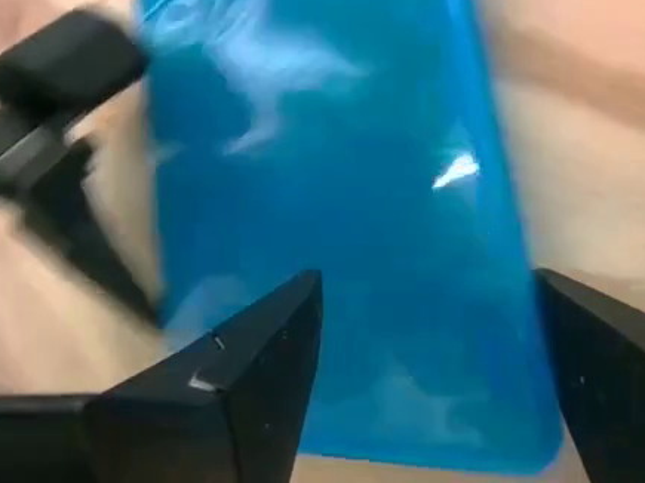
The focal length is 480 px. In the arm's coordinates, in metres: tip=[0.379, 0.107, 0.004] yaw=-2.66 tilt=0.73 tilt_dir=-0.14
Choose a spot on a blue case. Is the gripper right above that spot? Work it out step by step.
Blue case: at (331, 169)
Going straight down, the gripper lands at: (460, 294)
Offset right in the picture ≈ -0.039 m
Offset up in the picture ≈ 0.033 m
Picture right, in the arm's axes = (cos(yaw), sin(yaw)) = (cos(-2.66), sin(-2.66)) = (-0.886, -0.463)
Picture up, in the arm's axes = (-sin(yaw), cos(yaw)) = (0.463, -0.886)
Move = offset right · picture right + offset up · picture up = -0.039 · (-0.886, -0.463) + 0.033 · (0.463, -0.886) = (0.050, -0.011) m
New position = tip + move = (0.379, 0.107) + (0.050, -0.011) = (0.429, 0.096) m
Length of the move = √(0.050² + (-0.011)²) = 0.051 m
Lined up (within 0.02 m)? 0.051 ≥ 0.02, so no
